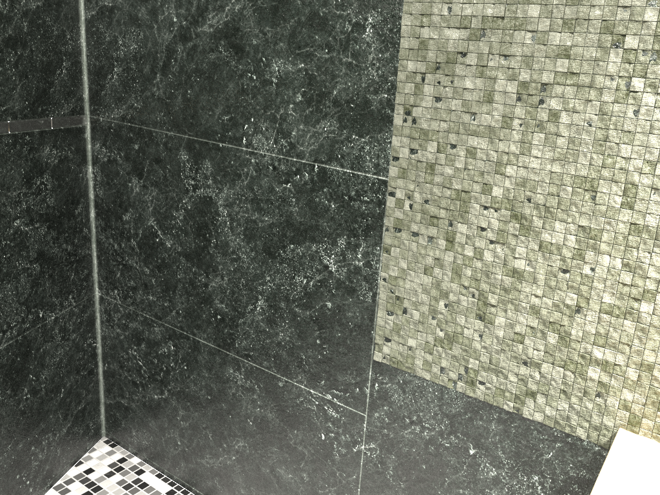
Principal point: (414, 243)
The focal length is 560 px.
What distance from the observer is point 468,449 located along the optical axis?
1163mm

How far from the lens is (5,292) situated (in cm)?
140

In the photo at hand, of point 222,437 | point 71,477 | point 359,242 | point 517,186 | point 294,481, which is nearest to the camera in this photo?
point 517,186

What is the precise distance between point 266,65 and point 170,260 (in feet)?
2.10

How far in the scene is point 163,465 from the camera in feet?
5.79

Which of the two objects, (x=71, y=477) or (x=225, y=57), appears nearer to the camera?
(x=225, y=57)

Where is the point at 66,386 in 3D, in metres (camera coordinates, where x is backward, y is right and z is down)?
(-1.68, -1.04, 0.43)

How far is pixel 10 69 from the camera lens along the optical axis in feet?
4.35

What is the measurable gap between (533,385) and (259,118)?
0.83 metres

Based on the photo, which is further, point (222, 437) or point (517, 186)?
point (222, 437)

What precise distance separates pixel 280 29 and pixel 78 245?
954mm

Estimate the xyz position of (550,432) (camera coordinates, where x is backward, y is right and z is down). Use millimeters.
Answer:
(-1061, 256, 357)

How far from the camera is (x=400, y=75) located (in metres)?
1.08

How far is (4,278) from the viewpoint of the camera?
139 cm

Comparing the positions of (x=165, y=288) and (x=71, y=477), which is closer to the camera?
(x=165, y=288)

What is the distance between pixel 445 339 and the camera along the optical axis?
1.14 meters

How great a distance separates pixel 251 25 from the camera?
1.25 metres

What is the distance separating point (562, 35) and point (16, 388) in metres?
1.58

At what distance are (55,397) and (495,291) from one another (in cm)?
138

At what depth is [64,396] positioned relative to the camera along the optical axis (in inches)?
66.2

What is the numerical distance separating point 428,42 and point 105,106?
3.41 feet

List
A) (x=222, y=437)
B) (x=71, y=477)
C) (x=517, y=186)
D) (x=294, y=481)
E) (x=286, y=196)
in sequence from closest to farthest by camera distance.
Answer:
(x=517, y=186), (x=286, y=196), (x=294, y=481), (x=222, y=437), (x=71, y=477)

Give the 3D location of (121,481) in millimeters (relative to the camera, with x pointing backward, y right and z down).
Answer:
(-1733, -902, 732)
